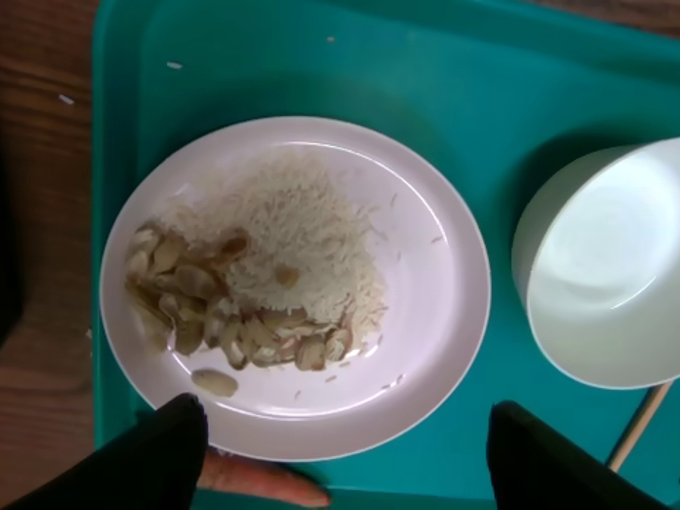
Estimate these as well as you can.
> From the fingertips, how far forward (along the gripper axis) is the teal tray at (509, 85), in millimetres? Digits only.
154
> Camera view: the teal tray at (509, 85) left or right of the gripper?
right
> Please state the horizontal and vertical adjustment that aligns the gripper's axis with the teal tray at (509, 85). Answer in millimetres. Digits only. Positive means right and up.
[74, 50]
